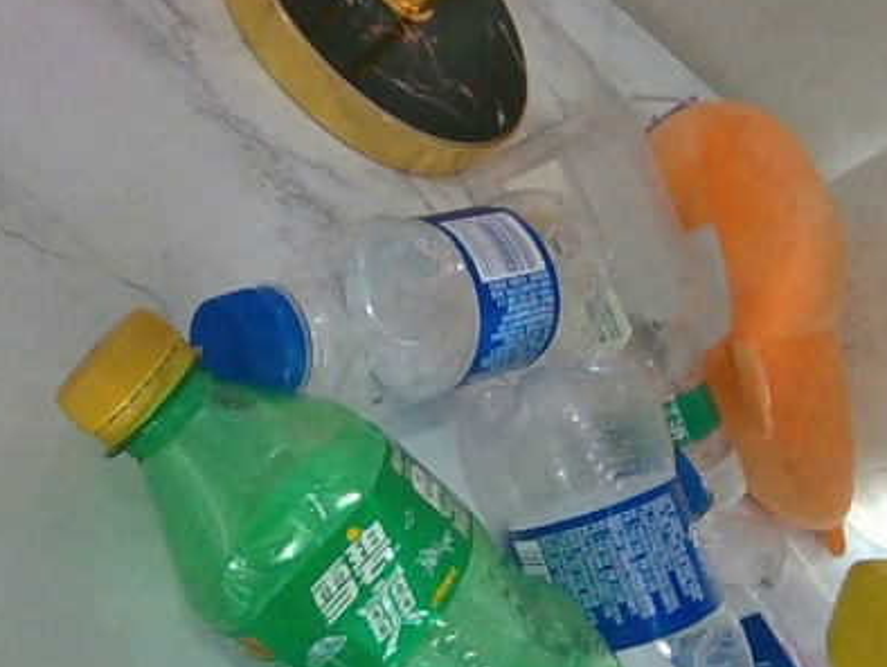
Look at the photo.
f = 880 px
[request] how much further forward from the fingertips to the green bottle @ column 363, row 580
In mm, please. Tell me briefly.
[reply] About 70mm along the axis.
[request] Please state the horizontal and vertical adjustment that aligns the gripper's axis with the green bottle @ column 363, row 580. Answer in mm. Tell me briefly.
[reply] Move the gripper 6mm left and 68mm down.
